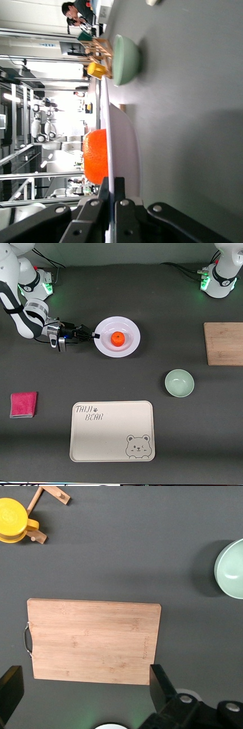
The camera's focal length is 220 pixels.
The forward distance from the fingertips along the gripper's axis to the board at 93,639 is 0.39 m.
